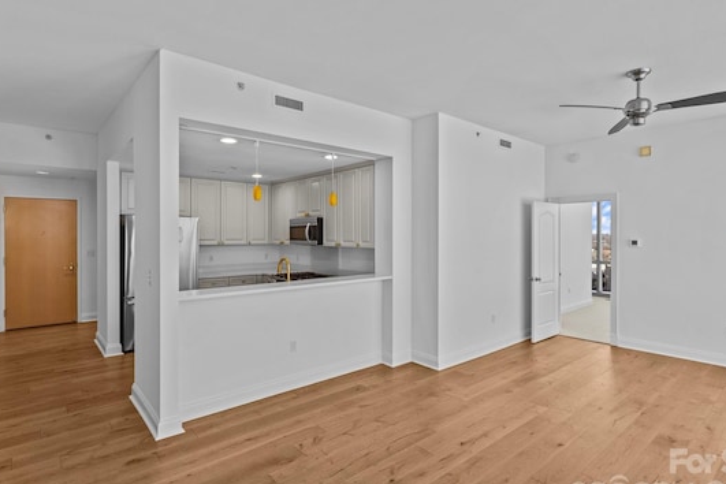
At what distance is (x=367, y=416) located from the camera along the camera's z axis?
3.50 m

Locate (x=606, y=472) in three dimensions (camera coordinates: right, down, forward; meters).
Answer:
(1.58, 1.49, 2.66)

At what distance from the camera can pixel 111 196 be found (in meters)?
5.23

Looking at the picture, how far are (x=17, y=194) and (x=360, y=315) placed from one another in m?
5.96

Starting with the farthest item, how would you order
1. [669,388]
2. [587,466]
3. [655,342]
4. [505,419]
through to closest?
[655,342]
[669,388]
[505,419]
[587,466]

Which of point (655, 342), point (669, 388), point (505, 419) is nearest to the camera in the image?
point (505, 419)

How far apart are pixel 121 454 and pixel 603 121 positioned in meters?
5.75

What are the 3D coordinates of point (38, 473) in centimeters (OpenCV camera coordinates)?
(-208, 148, 273)

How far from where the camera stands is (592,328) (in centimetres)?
660

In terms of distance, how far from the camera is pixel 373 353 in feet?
15.9

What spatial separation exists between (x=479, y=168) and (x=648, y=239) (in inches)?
95.9

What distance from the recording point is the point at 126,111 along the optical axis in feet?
13.4

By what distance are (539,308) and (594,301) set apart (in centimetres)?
408

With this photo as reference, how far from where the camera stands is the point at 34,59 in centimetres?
333

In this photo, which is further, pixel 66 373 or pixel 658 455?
pixel 66 373

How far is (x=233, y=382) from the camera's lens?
372cm

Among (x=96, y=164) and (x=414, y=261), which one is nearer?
(x=414, y=261)

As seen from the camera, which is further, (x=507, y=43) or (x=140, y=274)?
(x=140, y=274)

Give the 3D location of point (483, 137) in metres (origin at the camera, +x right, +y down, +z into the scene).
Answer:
(1.54, -1.34, 5.23)

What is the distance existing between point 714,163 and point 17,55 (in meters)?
7.01

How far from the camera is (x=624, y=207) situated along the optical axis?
552 cm

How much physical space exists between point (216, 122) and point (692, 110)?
4949mm

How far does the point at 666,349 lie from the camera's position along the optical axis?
17.0 ft
